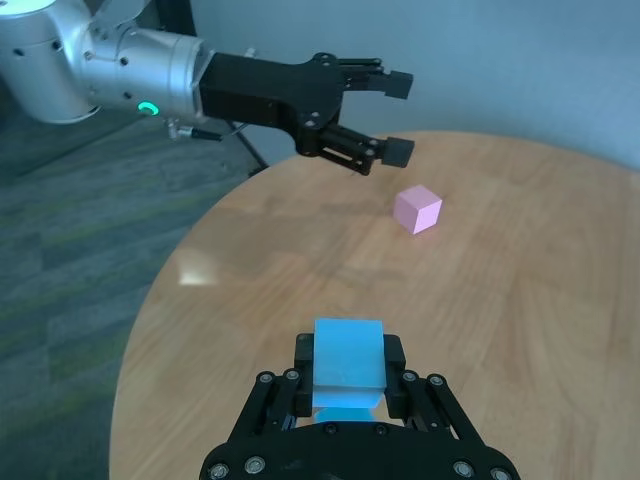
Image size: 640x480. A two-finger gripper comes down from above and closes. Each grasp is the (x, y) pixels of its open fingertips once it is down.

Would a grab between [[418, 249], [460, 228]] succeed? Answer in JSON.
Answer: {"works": false, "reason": "misses"}

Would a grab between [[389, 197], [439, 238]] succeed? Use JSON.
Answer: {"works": true}

